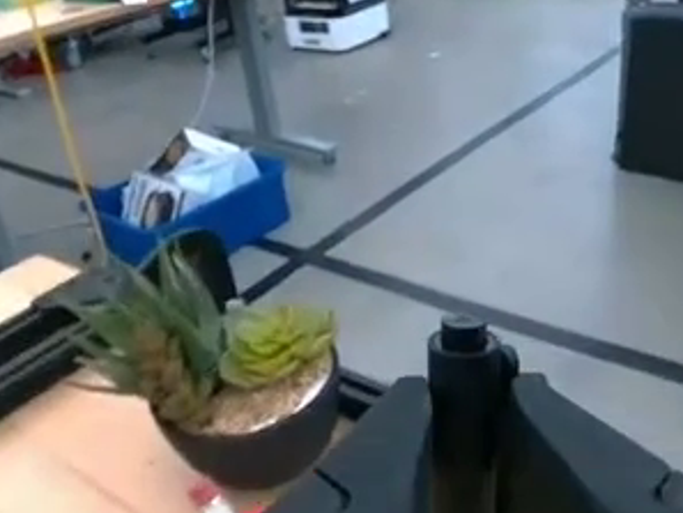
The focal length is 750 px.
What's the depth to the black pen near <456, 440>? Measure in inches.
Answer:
4.0
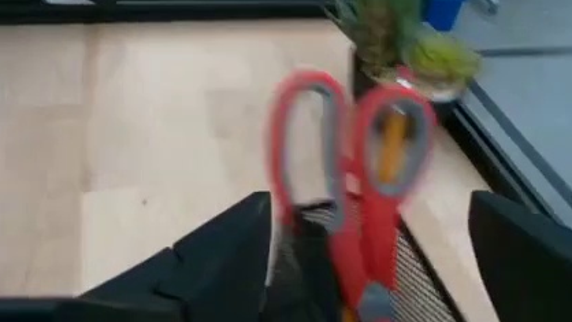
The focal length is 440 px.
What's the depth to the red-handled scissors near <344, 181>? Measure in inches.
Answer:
7.0
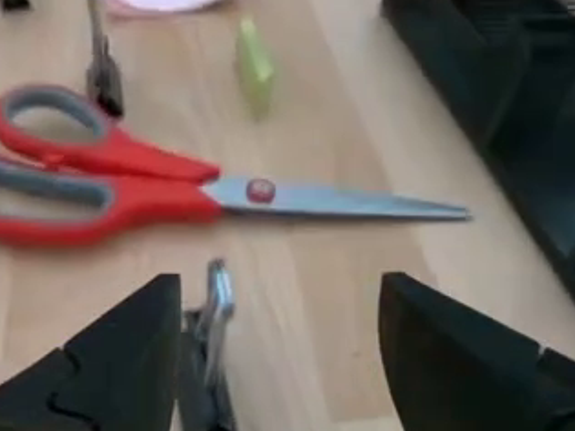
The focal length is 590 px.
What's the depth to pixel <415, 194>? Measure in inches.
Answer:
9.3
